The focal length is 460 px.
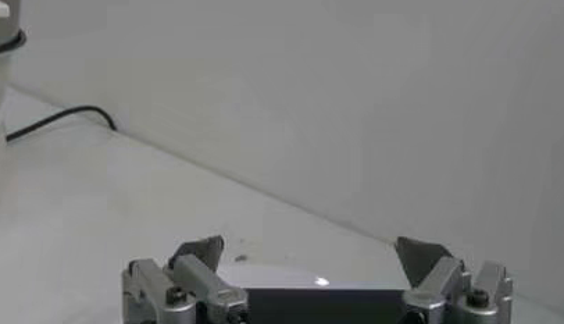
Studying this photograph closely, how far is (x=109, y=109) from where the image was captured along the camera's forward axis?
65.1cm

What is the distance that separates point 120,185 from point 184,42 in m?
0.201

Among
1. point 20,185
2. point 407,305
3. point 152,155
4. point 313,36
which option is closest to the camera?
point 407,305

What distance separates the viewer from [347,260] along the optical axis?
0.480m

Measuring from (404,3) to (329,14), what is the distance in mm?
82

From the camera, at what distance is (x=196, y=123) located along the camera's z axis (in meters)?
0.599

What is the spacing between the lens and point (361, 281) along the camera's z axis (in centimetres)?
45.0

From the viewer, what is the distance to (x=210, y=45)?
566 millimetres

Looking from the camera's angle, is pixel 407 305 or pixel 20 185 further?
pixel 20 185

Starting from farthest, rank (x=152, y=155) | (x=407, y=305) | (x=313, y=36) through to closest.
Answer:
(x=152, y=155)
(x=313, y=36)
(x=407, y=305)

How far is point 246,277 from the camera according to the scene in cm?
39.2

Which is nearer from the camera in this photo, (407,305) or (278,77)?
(407,305)

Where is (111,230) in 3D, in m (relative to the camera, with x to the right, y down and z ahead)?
(-0.156, 0.062, 0.423)

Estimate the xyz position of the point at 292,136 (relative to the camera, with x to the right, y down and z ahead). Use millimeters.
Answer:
(13, -31, 551)

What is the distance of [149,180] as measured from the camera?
537 millimetres

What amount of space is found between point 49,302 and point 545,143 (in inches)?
18.03

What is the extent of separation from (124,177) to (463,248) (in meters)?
0.389

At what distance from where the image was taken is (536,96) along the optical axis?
44.0cm

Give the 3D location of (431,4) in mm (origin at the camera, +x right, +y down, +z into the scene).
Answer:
(154, -162, 457)

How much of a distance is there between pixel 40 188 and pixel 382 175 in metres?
0.361

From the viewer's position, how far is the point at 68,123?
63.3 centimetres

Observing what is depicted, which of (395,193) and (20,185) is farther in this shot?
(395,193)

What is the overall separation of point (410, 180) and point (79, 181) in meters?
0.361
